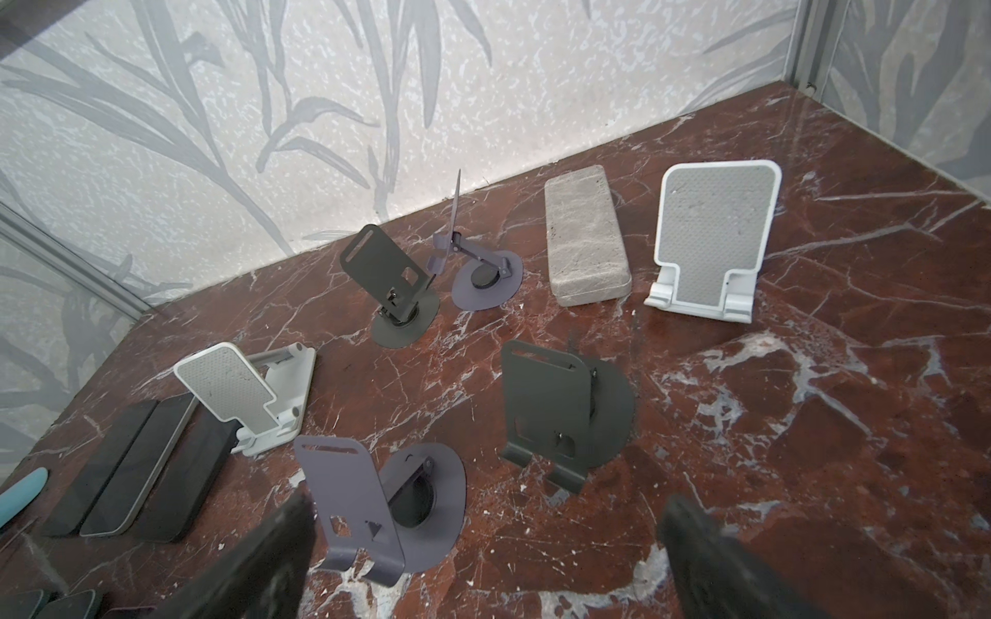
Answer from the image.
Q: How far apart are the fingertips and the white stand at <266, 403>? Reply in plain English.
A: Distance from the fingertips to the white stand at <266, 403>: 31.4 centimetres.
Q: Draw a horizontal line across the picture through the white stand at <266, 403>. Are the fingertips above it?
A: No.
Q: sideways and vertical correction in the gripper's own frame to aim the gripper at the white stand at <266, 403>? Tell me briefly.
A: Go 20.9 centimetres left and 13.1 centimetres down.
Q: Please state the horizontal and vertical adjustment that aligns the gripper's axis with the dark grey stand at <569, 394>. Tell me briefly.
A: Shift 4.8 centimetres right and 4.2 centimetres down.
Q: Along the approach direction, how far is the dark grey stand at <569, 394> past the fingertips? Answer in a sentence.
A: Along where the gripper points, the separation between its tips and the dark grey stand at <569, 394> is 9.9 centimetres.
